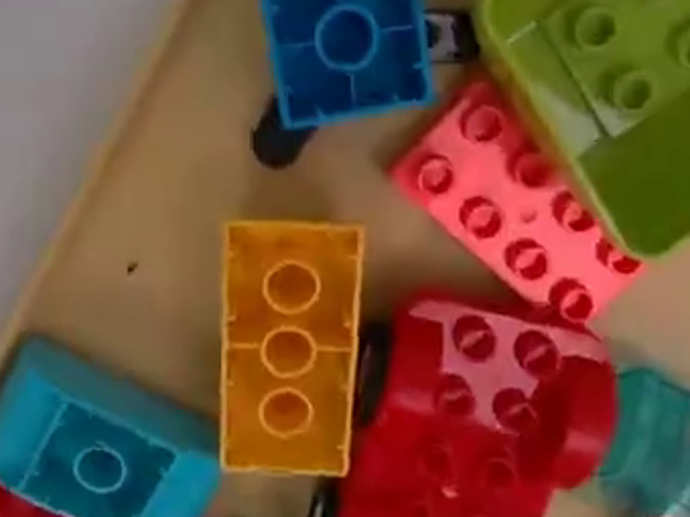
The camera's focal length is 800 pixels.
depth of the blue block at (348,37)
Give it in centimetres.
It's roughly 16.9 cm from the lens.

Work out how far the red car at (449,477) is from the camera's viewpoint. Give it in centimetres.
20.3 cm, roughly.

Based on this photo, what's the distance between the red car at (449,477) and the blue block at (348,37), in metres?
0.112 m

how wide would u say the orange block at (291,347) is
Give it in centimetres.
Maybe 3.3 cm.

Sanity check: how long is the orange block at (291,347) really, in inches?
around 2.5 in

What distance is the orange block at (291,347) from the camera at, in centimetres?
The orange block at (291,347) sits about 19.5 cm away.

